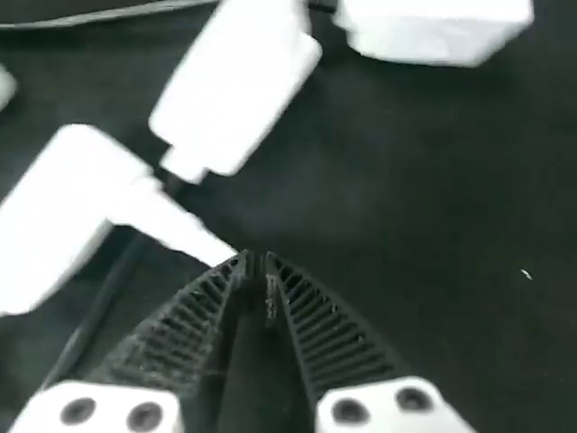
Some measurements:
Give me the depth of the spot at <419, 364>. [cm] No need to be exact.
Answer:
Approx. 14 cm.
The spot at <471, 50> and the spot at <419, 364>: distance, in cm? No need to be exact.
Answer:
Approx. 11 cm.
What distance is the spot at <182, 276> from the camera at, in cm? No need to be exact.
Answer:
Approx. 13 cm.
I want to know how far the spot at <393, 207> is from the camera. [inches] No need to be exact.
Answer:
Approx. 6 in.
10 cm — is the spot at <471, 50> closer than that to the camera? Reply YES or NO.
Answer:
NO.
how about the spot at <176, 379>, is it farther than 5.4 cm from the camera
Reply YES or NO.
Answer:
YES.
